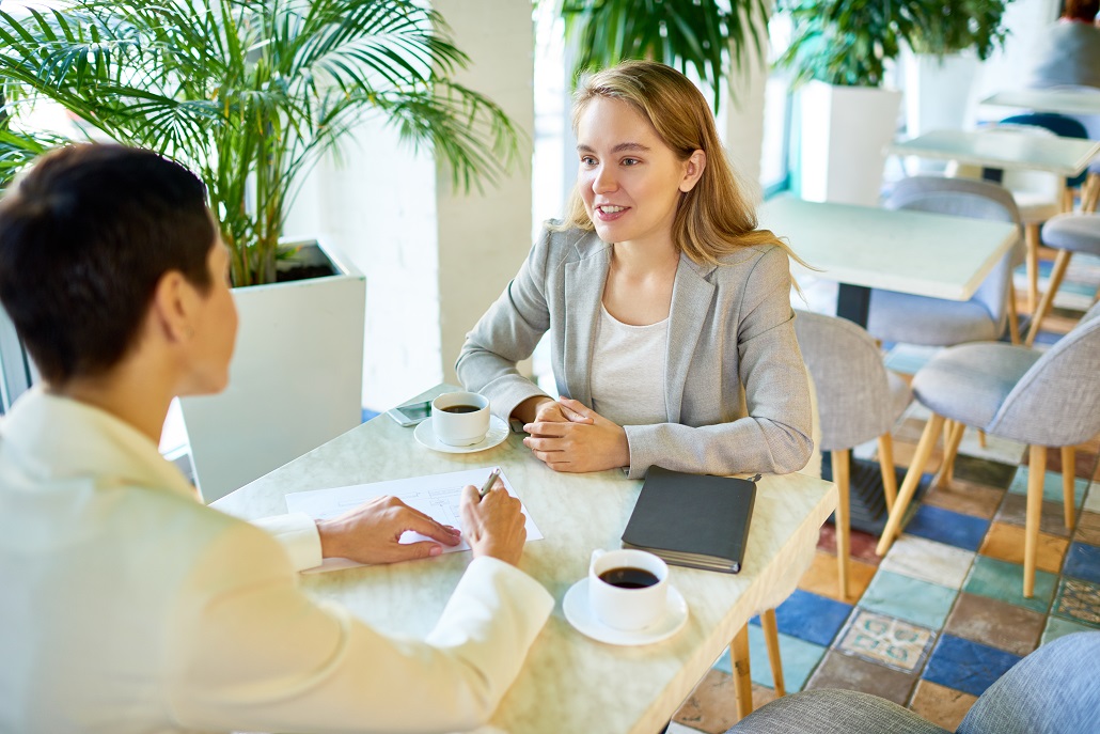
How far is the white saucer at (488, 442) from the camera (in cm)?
162.5
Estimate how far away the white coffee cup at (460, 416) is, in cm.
158.9
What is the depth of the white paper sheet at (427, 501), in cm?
144.9
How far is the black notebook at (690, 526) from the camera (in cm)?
136.2
